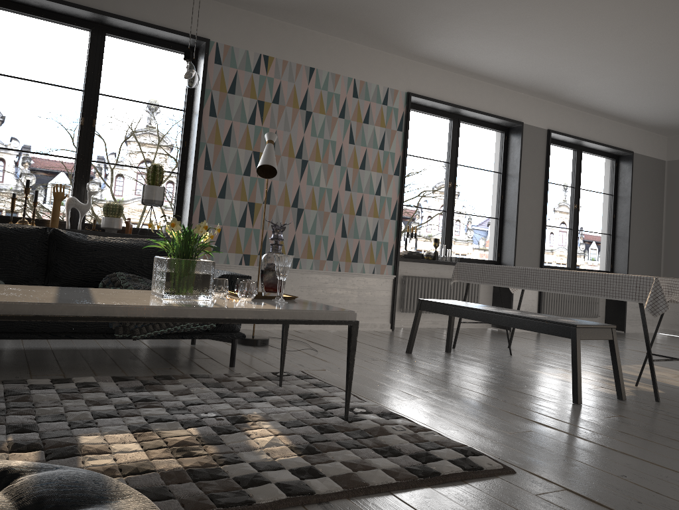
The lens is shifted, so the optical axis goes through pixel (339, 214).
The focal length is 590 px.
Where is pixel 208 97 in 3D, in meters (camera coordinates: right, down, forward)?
(-1.20, -1.07, 5.37)

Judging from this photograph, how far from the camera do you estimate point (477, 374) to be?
4162 mm

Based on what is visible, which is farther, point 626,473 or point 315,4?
point 315,4

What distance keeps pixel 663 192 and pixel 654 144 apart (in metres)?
0.76

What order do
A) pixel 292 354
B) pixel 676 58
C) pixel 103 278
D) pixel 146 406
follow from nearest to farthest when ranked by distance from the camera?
pixel 146 406, pixel 103 278, pixel 292 354, pixel 676 58

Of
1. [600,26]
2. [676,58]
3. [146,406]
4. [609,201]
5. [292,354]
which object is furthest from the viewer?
[609,201]

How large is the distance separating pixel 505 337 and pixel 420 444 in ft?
15.0

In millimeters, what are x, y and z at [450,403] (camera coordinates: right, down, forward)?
(608, 1030, 3210)

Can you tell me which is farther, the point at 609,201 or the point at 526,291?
the point at 609,201

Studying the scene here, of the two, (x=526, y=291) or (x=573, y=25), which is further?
(x=526, y=291)

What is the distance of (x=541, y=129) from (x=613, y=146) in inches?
57.6

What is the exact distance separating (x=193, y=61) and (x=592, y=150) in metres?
7.20

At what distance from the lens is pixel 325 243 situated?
596 centimetres

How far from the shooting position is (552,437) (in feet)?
8.86

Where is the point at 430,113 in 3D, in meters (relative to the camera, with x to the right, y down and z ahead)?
(1.08, -1.20, 6.94)

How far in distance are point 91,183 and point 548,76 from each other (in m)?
31.6

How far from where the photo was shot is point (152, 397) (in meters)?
2.75

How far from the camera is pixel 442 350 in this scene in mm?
5157

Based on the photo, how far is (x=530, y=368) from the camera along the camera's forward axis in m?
4.61

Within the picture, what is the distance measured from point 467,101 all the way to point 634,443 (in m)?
4.89

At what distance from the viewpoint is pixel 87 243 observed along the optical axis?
12.4ft

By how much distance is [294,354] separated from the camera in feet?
14.3

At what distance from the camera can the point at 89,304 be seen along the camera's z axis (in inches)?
82.3
